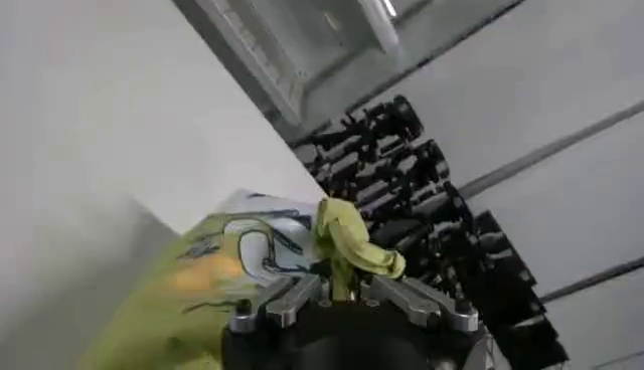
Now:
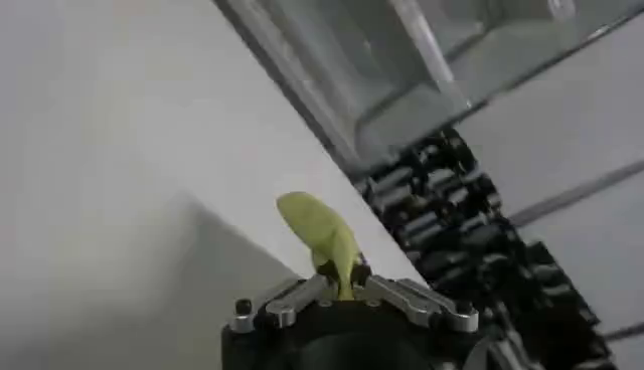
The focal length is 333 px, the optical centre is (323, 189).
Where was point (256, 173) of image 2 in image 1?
[134, 95]
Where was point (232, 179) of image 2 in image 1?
[91, 92]
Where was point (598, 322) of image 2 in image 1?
[535, 283]
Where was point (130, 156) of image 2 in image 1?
out of view
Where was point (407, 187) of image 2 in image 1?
[354, 153]
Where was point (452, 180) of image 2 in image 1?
[399, 145]
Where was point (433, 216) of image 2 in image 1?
[383, 185]
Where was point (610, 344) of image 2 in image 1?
[544, 303]
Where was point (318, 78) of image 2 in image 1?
[261, 38]
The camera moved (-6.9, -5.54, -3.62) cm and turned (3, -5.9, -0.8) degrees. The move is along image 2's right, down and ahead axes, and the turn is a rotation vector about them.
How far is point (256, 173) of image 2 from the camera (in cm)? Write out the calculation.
Same point in image 1: (134, 95)
Lens distortion: small
Without the rotation = (134, 95) rotated by (-3, 5.9, 0.8) degrees = (180, 116)
Disparity in x = 180 − 256 = -76 px
Pixels from centre = 180 − 323 = -143 px
Depth = (focal length × move right − pixels from centre × move ahead) ÷ disparity = (333 × (-6.9) − (-143) × (-3.62)) ÷ (-76) = (-2297.7 − 517.66) ÷ (-76) = -2815.36 ÷ (-76) = 37.0 cm
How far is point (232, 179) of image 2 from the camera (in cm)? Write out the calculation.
Same point in image 1: (91, 92)
Lens distortion: small
Without the rotation = (91, 92) rotated by (-3, 5.9, 0.8) degrees = (142, 113)
Disparity in x = 142 − 232 = -90 px
Pixels from centre = 142 − 323 = -181 px
Depth = (focal length × move right − pixels from centre × move ahead) ÷ disparity = (333 × (-6.9) − (-181) × (-3.62)) ÷ (-90) = (-2297.7 − 655.22) ÷ (-90) = -2952.92 ÷ (-90) = 32.8 cm
